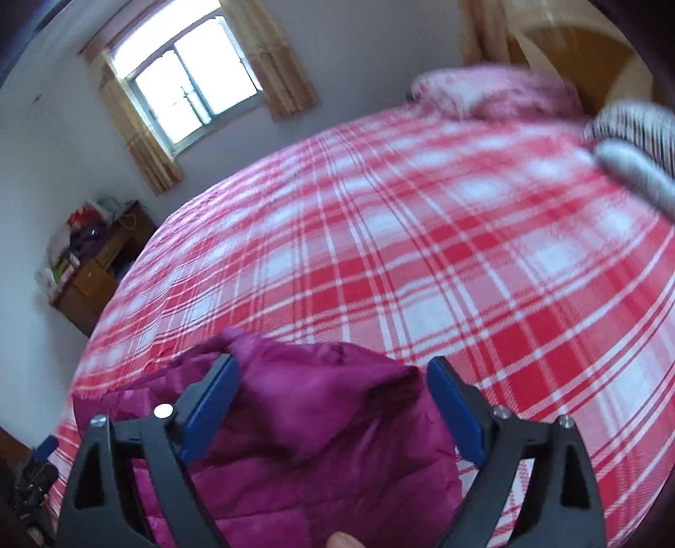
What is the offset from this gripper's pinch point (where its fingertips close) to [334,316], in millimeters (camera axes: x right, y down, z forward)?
(4, -5, 160)

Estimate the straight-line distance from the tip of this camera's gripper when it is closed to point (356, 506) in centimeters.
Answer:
12.0

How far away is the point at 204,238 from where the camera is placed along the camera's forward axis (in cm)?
68.9

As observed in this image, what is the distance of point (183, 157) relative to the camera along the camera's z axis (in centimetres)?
174.1

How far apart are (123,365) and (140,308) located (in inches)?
8.10

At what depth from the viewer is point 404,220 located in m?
0.357

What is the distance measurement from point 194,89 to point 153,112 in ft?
1.496

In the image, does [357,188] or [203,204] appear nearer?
[357,188]

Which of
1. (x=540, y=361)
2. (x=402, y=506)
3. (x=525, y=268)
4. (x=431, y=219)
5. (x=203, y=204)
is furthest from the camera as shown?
(x=203, y=204)

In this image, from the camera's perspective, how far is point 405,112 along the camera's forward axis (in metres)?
0.841

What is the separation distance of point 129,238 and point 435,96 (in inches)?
96.38

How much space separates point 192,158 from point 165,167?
259 millimetres

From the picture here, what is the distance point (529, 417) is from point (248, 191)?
3.047ft

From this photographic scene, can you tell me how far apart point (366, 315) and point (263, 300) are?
161mm

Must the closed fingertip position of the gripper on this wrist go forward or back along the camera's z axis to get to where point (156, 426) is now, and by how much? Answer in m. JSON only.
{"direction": "back", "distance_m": 0.068}

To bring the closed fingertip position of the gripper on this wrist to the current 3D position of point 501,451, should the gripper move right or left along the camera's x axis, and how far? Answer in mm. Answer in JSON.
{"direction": "right", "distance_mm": 49}

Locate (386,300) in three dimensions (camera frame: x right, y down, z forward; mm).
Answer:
(60, 13, 275)

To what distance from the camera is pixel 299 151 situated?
0.958 metres

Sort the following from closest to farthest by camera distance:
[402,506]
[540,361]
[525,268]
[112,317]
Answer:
[402,506]
[540,361]
[525,268]
[112,317]

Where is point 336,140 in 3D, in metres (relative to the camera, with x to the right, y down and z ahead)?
(0.025, -0.557, 0.866)

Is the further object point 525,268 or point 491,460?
point 525,268

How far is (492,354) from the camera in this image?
7.36 inches

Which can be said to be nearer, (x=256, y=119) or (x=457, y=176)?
(x=457, y=176)

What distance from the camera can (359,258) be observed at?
13.37 inches

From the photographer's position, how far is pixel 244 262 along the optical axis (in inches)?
18.43

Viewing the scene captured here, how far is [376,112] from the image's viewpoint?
5.201ft

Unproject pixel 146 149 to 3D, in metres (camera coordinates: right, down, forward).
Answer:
(-1.528, -1.156, 1.537)
